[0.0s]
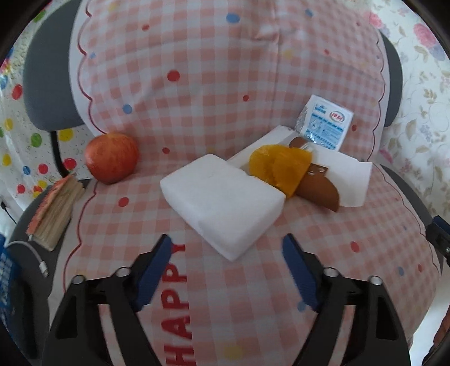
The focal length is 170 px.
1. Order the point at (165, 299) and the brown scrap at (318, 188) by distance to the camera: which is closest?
point at (165, 299)
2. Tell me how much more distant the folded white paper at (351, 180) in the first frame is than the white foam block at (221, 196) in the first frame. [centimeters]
3
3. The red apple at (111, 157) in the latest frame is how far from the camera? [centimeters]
18
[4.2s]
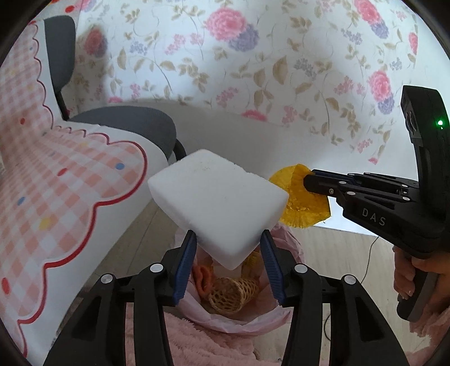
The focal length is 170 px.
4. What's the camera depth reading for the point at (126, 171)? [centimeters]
15
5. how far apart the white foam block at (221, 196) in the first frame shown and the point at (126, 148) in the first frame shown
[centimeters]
15
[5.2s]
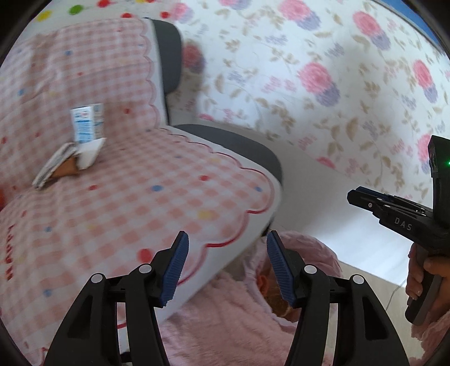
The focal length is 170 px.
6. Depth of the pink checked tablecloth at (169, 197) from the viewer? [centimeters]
22
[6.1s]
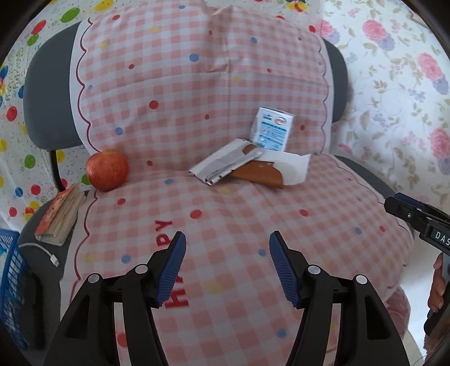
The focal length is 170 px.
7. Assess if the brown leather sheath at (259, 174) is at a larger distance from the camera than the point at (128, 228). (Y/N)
Y
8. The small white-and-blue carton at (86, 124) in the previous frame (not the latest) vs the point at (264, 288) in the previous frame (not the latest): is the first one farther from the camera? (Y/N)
N
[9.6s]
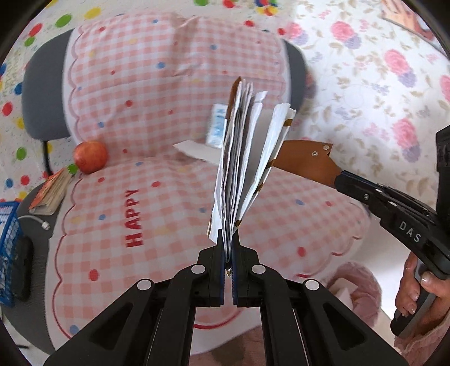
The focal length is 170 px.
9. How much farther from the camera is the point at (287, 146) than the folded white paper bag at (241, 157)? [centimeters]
11
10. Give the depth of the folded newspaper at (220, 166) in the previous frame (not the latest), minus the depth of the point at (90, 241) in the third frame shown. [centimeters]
15
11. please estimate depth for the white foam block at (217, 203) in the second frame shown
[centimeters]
12
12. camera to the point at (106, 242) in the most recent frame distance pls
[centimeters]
17
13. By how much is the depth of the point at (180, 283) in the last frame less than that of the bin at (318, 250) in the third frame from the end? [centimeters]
36
